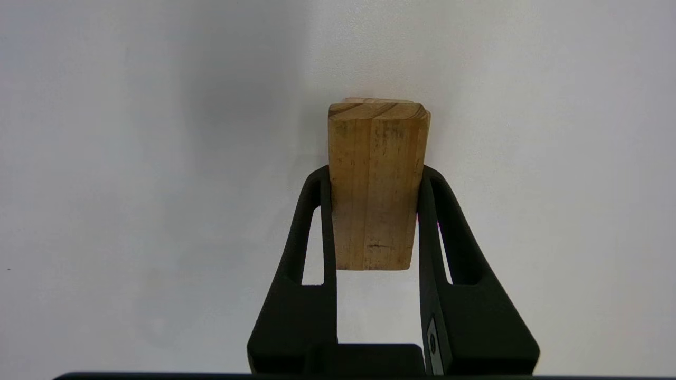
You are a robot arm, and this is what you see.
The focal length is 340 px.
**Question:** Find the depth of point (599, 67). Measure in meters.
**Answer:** 0.184 meters.

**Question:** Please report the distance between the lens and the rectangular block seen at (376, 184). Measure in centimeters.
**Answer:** 14.1 centimeters.

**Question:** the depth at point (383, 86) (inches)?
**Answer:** 6.9 inches.

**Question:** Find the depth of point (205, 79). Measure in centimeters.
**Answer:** 16.3 centimeters.

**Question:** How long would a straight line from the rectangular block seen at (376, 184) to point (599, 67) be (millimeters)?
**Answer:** 149 millimeters.

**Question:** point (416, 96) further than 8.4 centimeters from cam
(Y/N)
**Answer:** Y.

